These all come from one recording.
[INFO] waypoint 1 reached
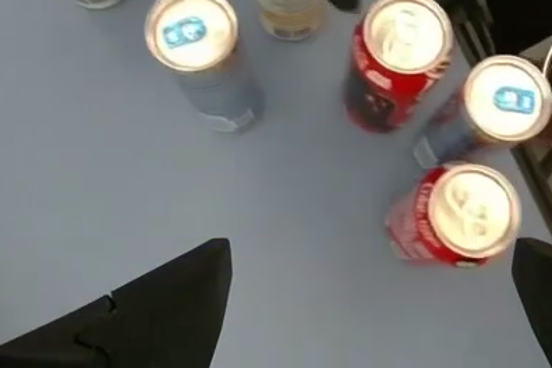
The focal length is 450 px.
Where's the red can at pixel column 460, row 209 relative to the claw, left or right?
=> right
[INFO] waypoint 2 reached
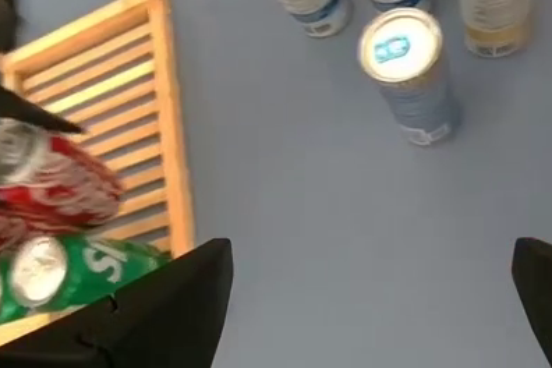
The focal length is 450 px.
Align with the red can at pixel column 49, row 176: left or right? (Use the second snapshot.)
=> left
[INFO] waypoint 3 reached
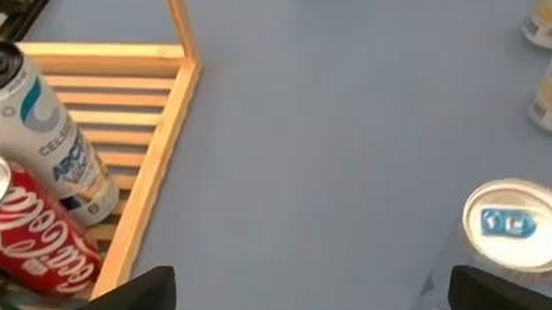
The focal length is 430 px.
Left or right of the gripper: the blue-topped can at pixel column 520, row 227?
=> right
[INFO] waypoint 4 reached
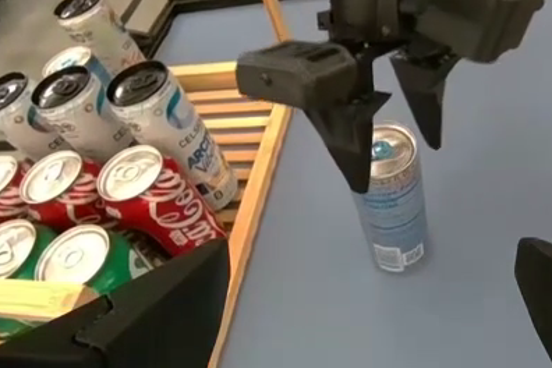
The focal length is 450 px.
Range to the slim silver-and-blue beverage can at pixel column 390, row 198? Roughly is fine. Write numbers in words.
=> thirty centimetres
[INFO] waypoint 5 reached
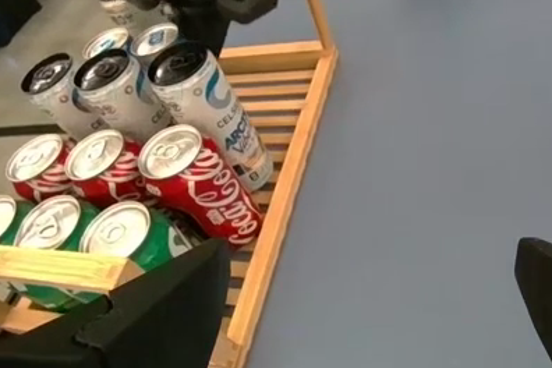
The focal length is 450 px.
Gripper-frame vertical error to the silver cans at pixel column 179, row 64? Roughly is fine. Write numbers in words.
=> two centimetres up
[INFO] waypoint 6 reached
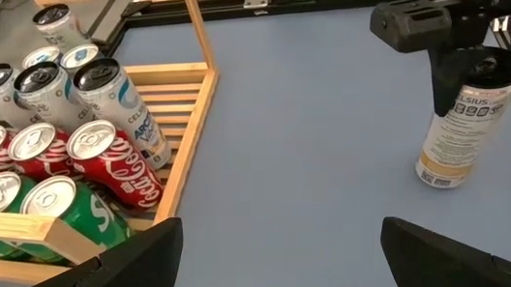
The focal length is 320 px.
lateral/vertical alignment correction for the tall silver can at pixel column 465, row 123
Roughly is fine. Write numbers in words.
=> nineteen centimetres to the right and zero centimetres up
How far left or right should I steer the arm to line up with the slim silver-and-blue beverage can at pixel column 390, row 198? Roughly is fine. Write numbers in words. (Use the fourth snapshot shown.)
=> three centimetres to the right
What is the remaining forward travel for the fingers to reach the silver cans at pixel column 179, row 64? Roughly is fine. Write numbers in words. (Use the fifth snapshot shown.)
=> twenty-seven centimetres
